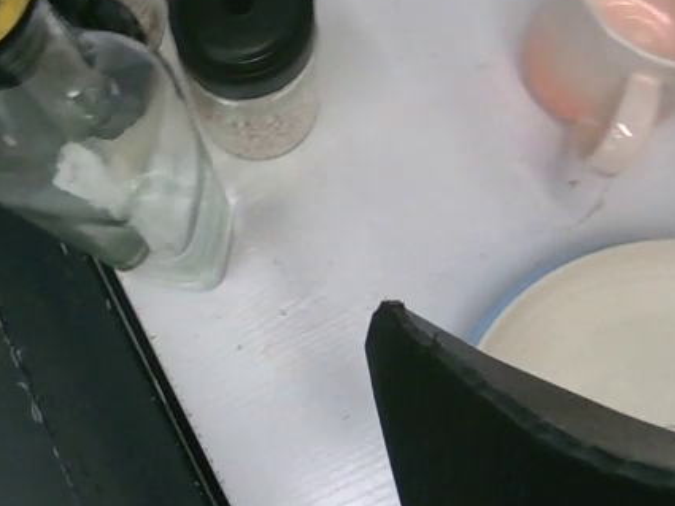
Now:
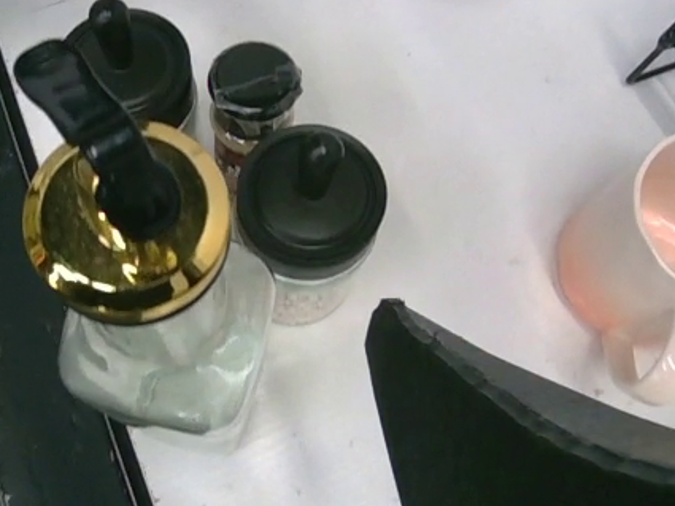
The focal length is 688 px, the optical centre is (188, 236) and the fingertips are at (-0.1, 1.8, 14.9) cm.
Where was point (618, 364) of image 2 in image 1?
[586, 148]
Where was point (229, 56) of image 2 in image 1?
out of view
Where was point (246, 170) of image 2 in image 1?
[175, 0]
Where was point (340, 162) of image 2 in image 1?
out of view
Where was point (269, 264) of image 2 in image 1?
[210, 86]
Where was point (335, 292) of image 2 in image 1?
[297, 115]
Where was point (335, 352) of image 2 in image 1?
[307, 179]
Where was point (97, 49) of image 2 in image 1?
out of view
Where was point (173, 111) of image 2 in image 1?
out of view
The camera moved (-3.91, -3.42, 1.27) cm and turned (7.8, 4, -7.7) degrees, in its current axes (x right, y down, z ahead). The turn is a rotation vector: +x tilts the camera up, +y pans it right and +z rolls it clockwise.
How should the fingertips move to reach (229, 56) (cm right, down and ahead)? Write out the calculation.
Same point in image 1: out of view, so can't triangulate
Estimated depth ≈ 30.7 cm
Right of the camera = (x - centre x) · depth / focal length = (229 - 188) · 30.7 / 688 = 1.8 cm
Down from the camera = (y - centre y) · depth / focal length = (56 - 236) · 30.7 / 688 = -8.0 cm
From the fingertips = (right, down, depth) - fingertips = (1.8, -8.0, 30.7) - (-0.1, 1.8, 14.9) = (1.9, -9.8, 15.8) cm
Between the fingers? no
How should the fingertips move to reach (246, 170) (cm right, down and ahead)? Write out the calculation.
Same point in image 1: (175, 0)
Lens distortion: small
Corrected for the turn = (175, 0) rotated by (-7.8, -4, 7.7) degrees = (153, 97)
Parallax in x = 153 - 246 = -93 px
Pixels from centre = 153 - 188 = -35 px
Depth = (focal length · move right - pixels from centre · move ahead) / parallax = (688 · (-3.91) - (-35) · 1.27) / (-93) = (-2690.08 - (-44.45)) / (-93) = -2645.63 / (-93) = 28.4 cm
Right of the camera = (x - centre x) · depth / focal length = (246 - 188) · 28.4 / 688 = 2.4 cm
Down from the camera = (y - centre y) · depth / focal length = (170 - 236) · 28.4 / 688 = -2.7 cm
From the fingertips = (right, down, depth) - fingertips = (2.4, -2.7, 28.4) - (-0.1, 1.8, 14.9) = (2.5, -4.5, 13.5) cm
Between the fingers? no
